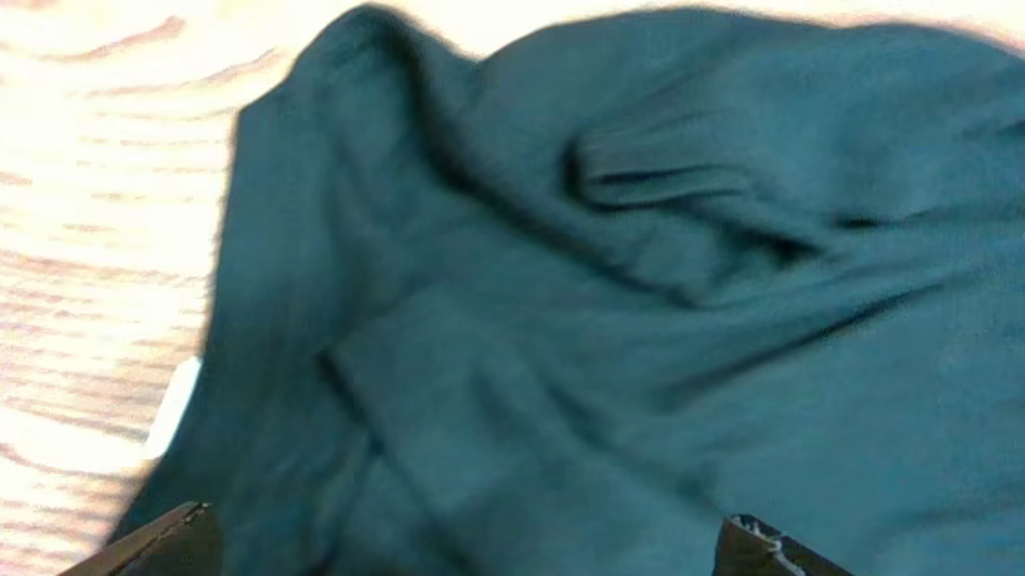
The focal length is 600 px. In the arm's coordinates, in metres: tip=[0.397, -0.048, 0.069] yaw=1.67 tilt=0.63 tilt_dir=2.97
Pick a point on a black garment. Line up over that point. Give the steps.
Black garment: at (635, 281)
Going straight down, the gripper lands at: (418, 484)
Offset right in the picture ≈ 0.069 m
Offset up in the picture ≈ 0.064 m
Picture right, in the arm's axes = (cos(yaw), sin(yaw)) = (cos(1.67), sin(1.67)) = (-0.099, 0.995)
Picture up, in the arm's axes = (-sin(yaw), cos(yaw)) = (-0.995, -0.099)
Move = offset right × picture right + offset up × picture up = 0.069 × (-0.099, 0.995) + 0.064 × (-0.995, -0.099) = (-0.071, 0.062) m
Goal = tip + move = (0.397, -0.048) + (-0.071, 0.062) = (0.326, 0.014) m
Length of the move = √((-0.071)² + 0.062²) = 0.094 m
Lined up to begin with (within 0.02 m)? 0.094 ≥ 0.02, so no
